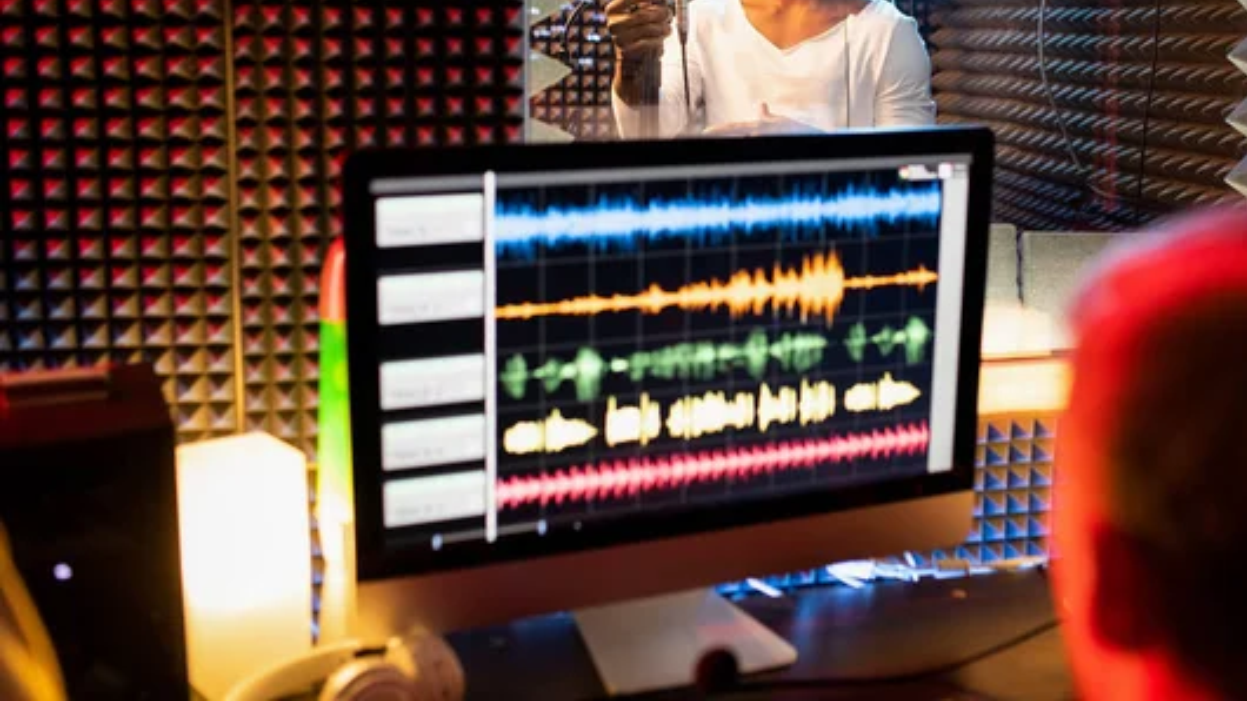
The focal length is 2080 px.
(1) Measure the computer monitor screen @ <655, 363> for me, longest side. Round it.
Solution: around 0.7 meters
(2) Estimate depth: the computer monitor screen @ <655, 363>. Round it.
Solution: around 2.3 meters
